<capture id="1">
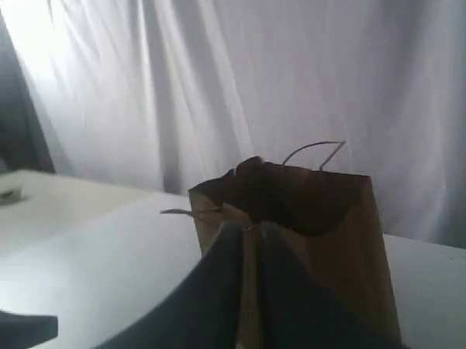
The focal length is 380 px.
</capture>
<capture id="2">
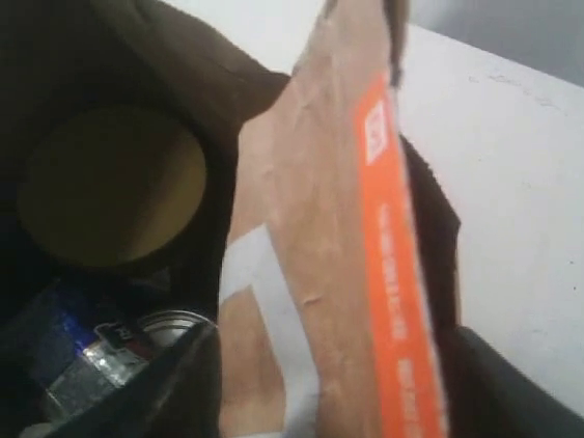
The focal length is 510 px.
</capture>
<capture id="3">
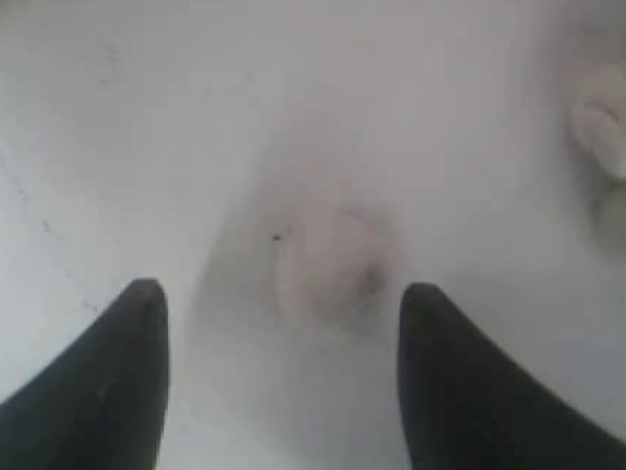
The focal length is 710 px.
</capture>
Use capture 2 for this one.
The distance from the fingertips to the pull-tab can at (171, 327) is 0.175 m.
